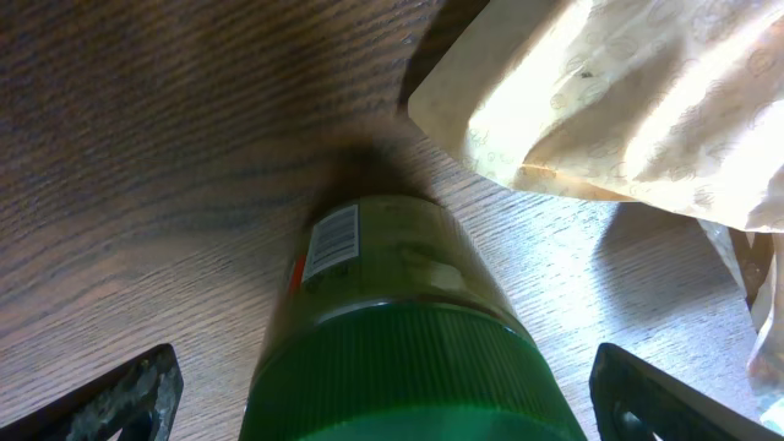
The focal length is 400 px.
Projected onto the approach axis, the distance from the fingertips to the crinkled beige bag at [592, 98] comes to 1 inch.
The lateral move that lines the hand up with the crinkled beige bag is 2 inches to the right.
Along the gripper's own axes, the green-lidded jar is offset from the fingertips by 0 inches to the right, 1 inch up and 1 inch back.
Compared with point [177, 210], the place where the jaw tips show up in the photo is lower.
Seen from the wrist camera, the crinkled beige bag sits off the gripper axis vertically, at 2 inches up.
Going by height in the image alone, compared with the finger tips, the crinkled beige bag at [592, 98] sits higher.
